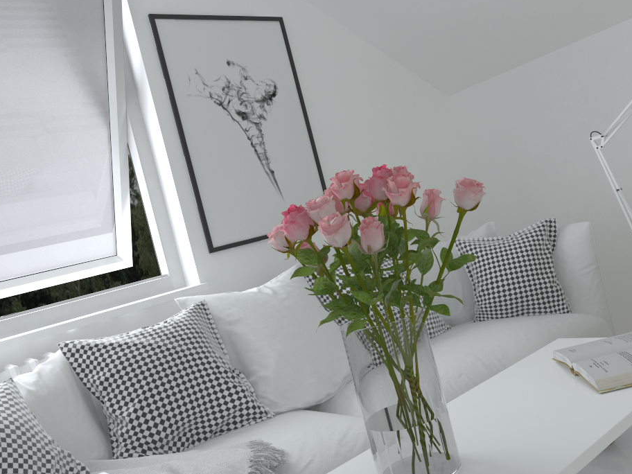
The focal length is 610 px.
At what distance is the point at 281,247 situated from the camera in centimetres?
120

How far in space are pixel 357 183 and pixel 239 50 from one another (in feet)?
6.50

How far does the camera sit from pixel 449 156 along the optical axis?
374 centimetres

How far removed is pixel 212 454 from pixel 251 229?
4.29ft

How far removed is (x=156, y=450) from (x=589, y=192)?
8.28 ft

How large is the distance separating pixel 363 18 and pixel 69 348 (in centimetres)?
226

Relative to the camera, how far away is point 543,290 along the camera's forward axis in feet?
8.45

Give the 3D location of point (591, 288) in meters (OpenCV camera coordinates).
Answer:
(1.16, 0.22, 2.58)

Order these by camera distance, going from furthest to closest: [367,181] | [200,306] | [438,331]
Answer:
[438,331], [200,306], [367,181]

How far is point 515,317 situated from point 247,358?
118 cm

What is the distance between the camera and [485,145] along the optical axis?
3.68 meters

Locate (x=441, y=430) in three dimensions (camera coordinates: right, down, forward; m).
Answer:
(0.23, 0.35, 1.12)

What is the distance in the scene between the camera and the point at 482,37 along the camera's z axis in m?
3.24

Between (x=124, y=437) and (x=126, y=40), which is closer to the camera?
(x=124, y=437)

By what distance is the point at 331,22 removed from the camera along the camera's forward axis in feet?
10.9

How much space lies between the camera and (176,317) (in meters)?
2.17

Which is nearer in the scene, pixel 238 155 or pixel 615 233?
pixel 238 155

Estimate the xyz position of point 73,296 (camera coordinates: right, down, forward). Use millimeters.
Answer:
(-2564, 632, 6525)

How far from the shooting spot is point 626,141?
3034 millimetres

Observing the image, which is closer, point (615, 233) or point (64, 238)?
point (64, 238)

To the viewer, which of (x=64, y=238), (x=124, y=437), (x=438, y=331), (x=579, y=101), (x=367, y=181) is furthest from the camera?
(x=579, y=101)

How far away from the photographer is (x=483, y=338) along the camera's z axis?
233 centimetres

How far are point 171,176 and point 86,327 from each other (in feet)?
2.35
